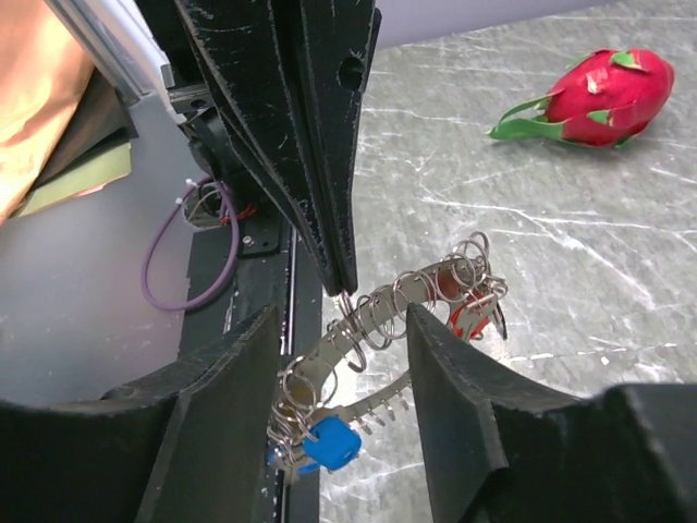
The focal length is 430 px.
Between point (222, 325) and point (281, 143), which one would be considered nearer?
point (281, 143)

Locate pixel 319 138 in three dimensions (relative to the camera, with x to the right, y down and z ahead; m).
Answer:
(-0.011, -0.036, 0.127)

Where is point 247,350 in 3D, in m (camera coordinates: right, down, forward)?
(-0.026, 0.022, 0.104)

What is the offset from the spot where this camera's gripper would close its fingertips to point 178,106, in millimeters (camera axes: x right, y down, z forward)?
(-64, -78, 15)

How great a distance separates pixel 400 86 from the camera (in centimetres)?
60.9

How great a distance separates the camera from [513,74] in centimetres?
57.6

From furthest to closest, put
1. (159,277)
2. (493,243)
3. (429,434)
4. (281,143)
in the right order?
(159,277), (493,243), (281,143), (429,434)

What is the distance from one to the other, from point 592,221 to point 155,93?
2.258 feet

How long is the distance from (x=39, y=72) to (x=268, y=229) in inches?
20.66

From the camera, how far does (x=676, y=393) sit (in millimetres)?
34

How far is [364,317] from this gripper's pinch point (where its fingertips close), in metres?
0.03

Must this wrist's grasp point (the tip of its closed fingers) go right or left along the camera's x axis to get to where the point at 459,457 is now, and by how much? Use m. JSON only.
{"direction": "right", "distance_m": 0.022}

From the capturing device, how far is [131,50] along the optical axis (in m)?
0.39

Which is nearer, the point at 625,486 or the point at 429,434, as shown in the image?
the point at 625,486

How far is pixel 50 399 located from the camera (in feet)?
1.49

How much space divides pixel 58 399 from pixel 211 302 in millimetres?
189

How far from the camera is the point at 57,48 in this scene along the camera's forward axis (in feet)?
2.33

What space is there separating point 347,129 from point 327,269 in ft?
0.17

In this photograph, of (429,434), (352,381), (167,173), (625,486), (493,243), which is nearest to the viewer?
(625,486)

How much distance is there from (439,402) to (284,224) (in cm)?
44.2

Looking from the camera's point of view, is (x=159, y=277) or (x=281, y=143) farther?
(x=159, y=277)

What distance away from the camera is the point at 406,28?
670 mm

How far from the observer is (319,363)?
0.583 feet

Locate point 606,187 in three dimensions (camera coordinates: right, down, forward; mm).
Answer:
(268, -76, 456)

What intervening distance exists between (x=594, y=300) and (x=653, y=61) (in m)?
0.25

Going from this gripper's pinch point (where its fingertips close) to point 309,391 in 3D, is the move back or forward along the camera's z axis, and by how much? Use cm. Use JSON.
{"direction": "forward", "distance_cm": 3.0}

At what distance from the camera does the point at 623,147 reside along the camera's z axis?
47.8 centimetres
